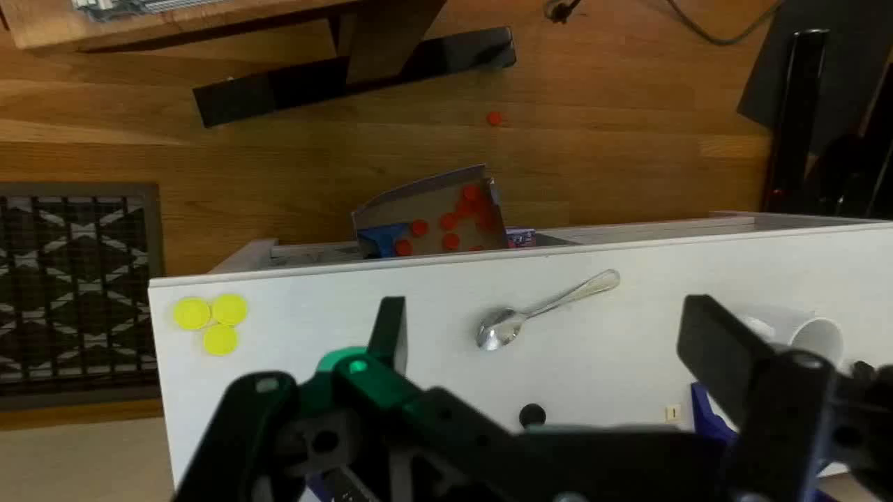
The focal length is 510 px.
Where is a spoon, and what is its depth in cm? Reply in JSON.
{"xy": [500, 325], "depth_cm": 55.4}
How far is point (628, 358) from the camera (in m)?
0.627
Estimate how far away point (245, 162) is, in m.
1.070
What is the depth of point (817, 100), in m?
1.299
